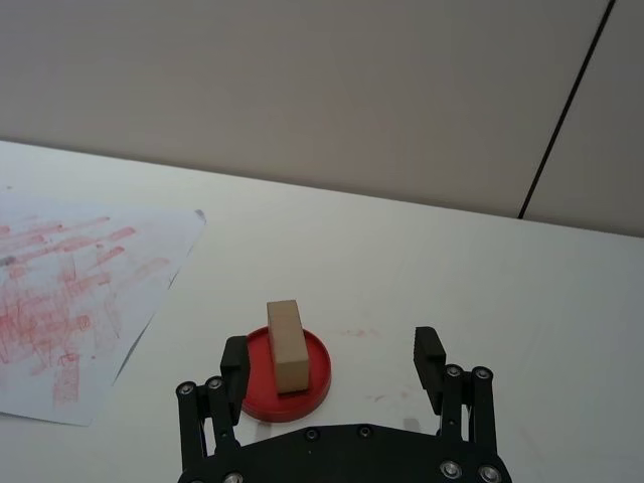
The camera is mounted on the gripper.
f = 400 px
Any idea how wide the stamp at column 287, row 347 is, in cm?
2.0cm.
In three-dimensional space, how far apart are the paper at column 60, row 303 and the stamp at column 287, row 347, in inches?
7.0in.
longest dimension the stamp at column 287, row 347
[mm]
55mm.
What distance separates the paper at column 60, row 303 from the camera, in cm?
28.2cm.
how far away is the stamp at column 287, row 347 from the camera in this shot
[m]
0.226m.
